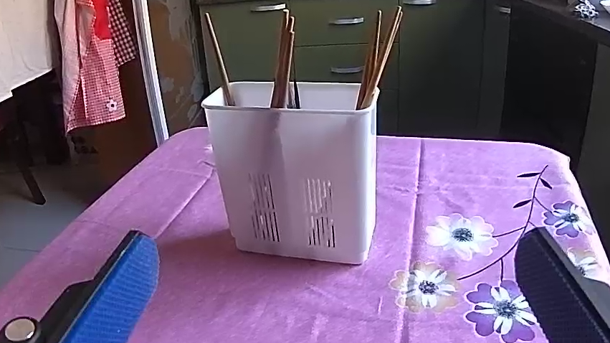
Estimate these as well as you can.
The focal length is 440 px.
For the slowest grab of the red checked apron, should the gripper parked at the right or left edge of the picture be used?
A. left
B. right
B. right
After mirroring the image left-to-right, is the red checked apron on the left or right side?
A. left
B. right
B. right
